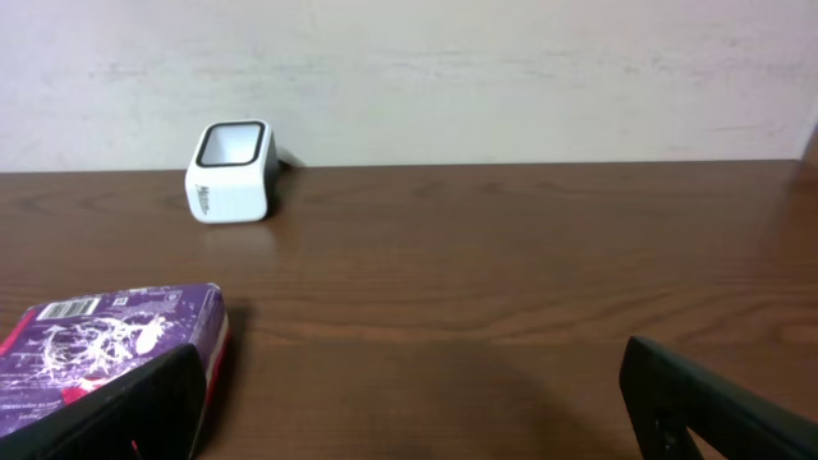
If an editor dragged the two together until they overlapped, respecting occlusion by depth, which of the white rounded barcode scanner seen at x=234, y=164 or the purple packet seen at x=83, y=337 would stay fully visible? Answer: the purple packet
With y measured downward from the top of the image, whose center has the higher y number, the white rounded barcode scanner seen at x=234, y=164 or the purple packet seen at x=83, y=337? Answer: the purple packet
